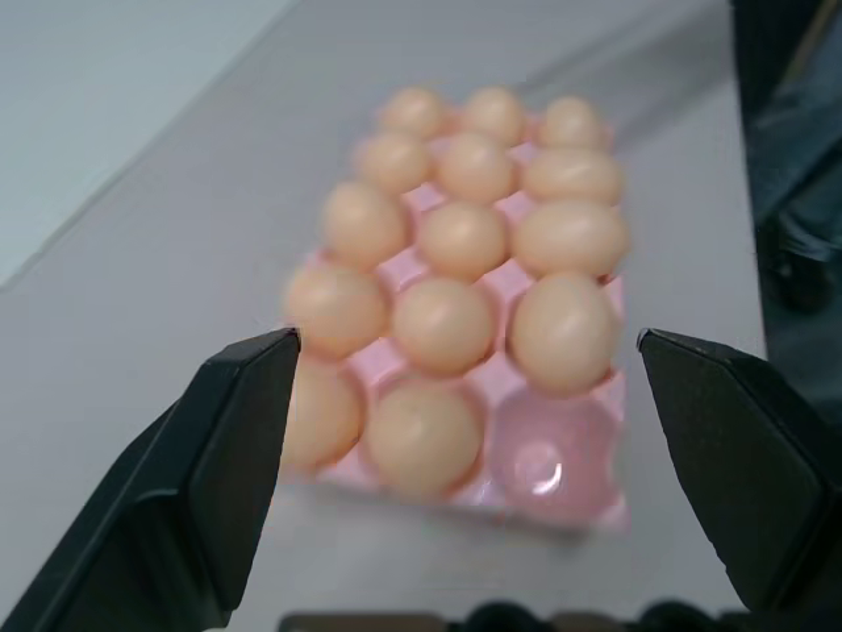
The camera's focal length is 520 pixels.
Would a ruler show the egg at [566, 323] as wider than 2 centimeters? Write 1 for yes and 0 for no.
1

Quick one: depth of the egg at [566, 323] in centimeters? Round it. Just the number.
18

